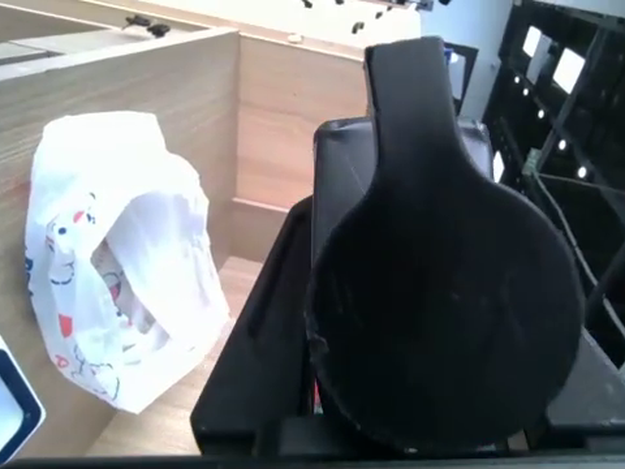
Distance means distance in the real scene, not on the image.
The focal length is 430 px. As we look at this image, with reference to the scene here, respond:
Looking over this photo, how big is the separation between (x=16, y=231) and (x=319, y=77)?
20.92 inches

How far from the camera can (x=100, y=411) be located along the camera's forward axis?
24.10 inches

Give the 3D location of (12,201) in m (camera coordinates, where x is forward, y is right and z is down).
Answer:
(0.374, -0.248, -0.028)

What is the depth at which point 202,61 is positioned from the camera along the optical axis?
634mm

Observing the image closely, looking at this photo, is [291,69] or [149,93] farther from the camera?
[291,69]

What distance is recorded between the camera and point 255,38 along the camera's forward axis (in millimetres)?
747

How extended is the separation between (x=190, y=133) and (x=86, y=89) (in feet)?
0.77

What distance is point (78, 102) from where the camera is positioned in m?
0.41

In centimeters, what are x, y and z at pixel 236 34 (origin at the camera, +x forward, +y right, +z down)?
(72.9, -12.7, -33.8)

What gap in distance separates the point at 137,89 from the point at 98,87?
68mm

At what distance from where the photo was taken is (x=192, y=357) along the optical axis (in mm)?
544

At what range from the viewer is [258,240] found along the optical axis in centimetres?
92.9

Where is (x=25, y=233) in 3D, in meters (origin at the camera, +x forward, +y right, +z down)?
(0.397, -0.252, -0.001)

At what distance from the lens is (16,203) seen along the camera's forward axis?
0.38 meters

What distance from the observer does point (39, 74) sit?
364 mm

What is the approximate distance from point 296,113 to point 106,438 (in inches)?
23.15

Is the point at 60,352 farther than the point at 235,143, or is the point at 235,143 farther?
the point at 235,143

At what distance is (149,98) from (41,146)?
0.17 metres

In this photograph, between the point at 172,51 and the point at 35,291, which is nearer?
the point at 35,291

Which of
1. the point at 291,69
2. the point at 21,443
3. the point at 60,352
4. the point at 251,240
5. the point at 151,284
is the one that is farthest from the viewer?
the point at 251,240

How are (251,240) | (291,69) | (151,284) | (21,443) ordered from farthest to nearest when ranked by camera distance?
(251,240) > (291,69) > (151,284) > (21,443)

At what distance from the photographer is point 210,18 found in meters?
0.76

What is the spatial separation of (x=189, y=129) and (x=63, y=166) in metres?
0.29
